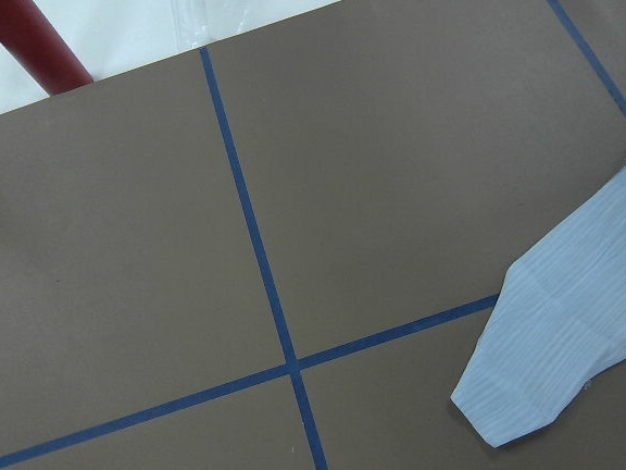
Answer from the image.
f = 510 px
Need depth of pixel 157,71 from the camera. 61.2 centimeters
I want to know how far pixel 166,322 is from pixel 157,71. 31.0 centimeters
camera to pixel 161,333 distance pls 48.8 centimeters
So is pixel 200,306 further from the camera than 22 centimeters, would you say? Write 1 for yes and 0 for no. 1
